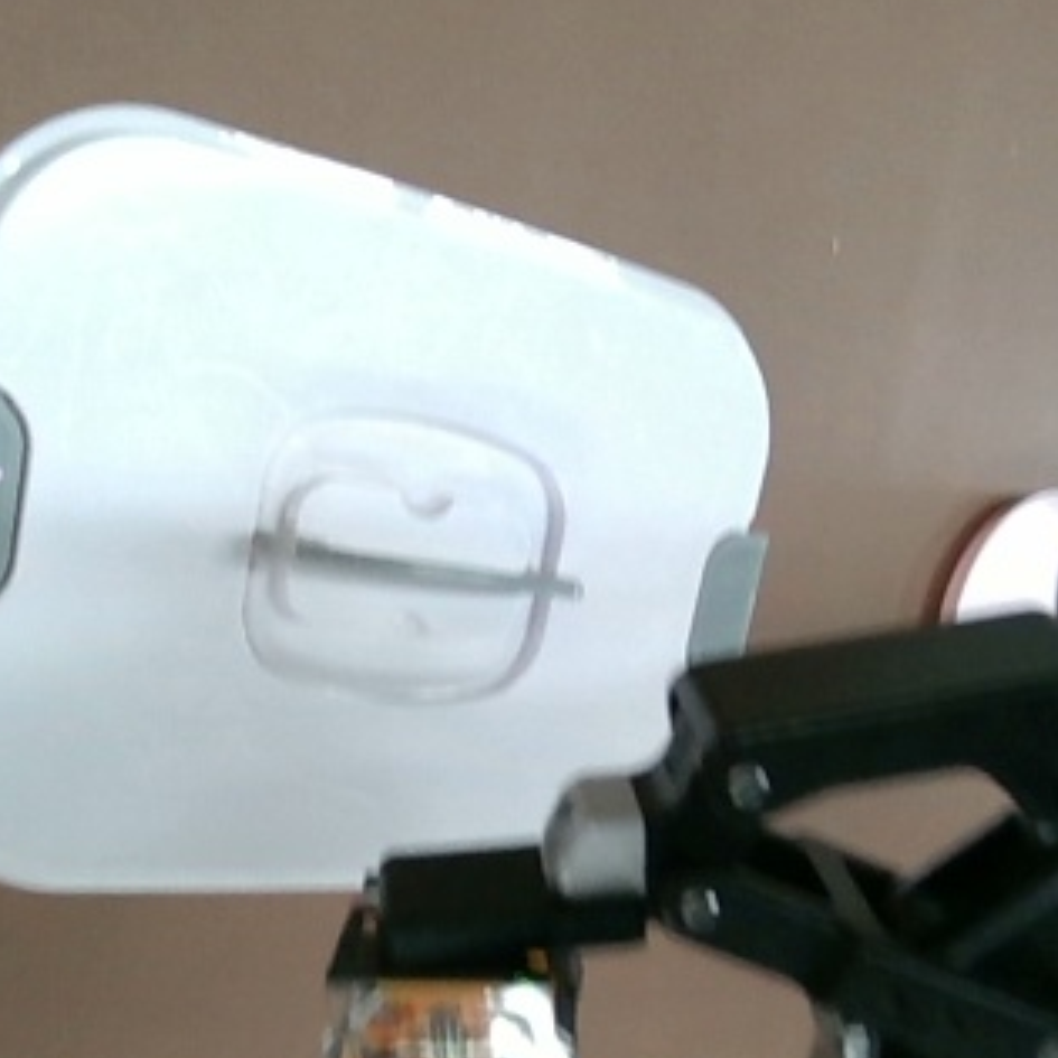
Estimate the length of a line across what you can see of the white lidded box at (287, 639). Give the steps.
Real size ~ 23.9 cm
Edge pixels: (219, 892), (409, 189)
Apparent size = sqrt((409 - 219)**2 + (892 - 189)**2) = 728 px
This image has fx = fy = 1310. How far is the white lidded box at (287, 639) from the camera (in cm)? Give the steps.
Depth = focal length * real size / apparent size = 1310 * 23.9 / 728 = 43.0 cm
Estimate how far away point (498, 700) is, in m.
0.49
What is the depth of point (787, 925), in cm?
21.4
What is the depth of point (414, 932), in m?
0.23
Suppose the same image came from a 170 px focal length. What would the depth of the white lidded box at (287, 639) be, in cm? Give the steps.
Depth = focal length * real size / apparent size = 170 * 23.9 / 728 = 5.6 cm
